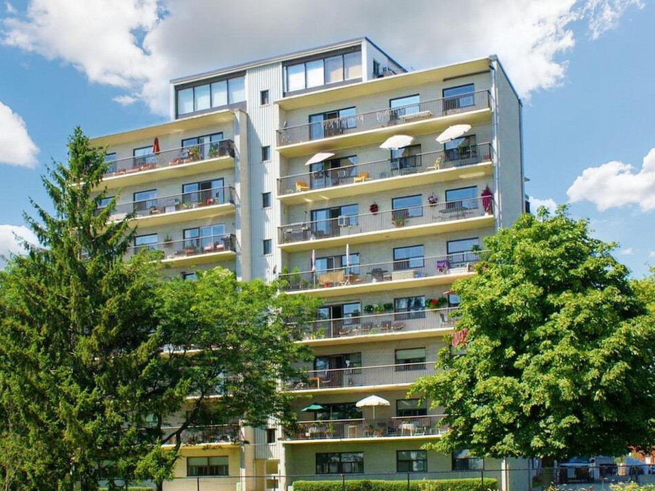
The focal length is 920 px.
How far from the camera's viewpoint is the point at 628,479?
41625 mm

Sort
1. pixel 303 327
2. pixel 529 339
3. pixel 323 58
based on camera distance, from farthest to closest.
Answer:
pixel 323 58 > pixel 303 327 > pixel 529 339

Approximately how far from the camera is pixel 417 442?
1830 inches

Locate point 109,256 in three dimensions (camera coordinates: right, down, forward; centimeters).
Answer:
(-936, 45, 3932)

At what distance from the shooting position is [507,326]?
122 ft

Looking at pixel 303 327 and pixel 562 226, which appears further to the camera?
pixel 303 327

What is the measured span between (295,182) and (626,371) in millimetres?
23261

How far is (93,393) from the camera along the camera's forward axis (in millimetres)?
35948

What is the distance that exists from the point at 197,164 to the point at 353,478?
65.7 ft

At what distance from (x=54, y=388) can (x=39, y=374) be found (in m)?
0.87

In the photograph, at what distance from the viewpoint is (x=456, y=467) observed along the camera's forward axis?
4592 centimetres

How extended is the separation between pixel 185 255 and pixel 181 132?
316 inches

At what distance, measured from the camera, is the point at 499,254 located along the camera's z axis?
38.2 meters

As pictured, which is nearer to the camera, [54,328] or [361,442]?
[54,328]

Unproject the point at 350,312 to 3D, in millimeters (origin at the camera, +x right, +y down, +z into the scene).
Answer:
(1248, 3670, 50065)

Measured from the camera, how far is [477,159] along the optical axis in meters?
47.3

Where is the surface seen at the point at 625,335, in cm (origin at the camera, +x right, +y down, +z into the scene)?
(1120, 337, 3449)

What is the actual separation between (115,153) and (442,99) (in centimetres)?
2207

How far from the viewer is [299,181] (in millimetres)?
52059

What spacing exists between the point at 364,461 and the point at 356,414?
8.08 ft

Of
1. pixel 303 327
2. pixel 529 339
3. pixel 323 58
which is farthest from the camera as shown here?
pixel 323 58

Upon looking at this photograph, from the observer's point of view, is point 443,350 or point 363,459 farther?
point 363,459

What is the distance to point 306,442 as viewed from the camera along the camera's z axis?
4759 centimetres
